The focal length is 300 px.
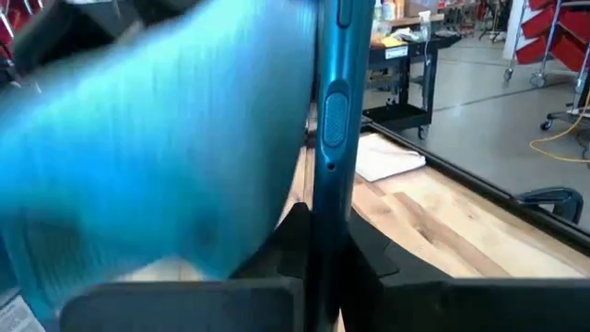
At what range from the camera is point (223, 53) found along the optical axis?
0.086 m

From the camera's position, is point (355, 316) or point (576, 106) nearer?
point (355, 316)

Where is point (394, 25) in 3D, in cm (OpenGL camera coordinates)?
(86.0, 122.9, -257.8)

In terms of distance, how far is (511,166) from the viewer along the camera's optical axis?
7.146 ft

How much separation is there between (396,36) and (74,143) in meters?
2.708

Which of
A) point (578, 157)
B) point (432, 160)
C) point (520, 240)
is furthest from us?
point (578, 157)

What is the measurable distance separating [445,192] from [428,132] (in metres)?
2.650

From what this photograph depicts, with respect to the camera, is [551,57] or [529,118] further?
[551,57]

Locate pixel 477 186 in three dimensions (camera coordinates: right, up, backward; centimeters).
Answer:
(30.6, -3.3, -49.6)

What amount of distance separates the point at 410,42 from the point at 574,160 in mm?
1461

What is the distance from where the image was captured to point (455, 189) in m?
0.519

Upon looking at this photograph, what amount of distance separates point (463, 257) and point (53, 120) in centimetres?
42.4

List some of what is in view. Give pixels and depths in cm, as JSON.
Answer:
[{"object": "dark teal tablet-like slab", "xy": [332, 138], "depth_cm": 6.9}]

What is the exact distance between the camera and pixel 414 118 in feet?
9.411

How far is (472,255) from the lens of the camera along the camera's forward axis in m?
0.377

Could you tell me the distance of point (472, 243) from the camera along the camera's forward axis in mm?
397

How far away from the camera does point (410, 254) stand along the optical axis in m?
0.068

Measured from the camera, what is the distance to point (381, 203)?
504 millimetres
